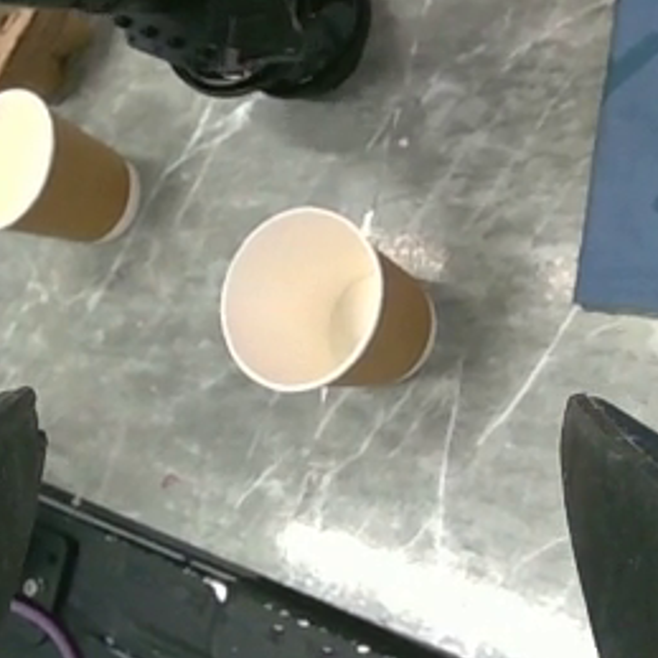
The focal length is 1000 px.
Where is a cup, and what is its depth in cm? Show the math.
Position in the image: (321, 313)
Endpoints: (223, 306), (425, 290)
Size in pixels = √((425 − 223)² + (306 − 290)²) = 203 px
Real size ≈ 10.2 cm
Distance = focal length × real size / size in pixels = 1000 × 10.2 / 203 = 50.2 cm
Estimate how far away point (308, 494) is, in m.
0.556
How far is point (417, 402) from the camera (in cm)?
53.1
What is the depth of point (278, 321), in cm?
51.6
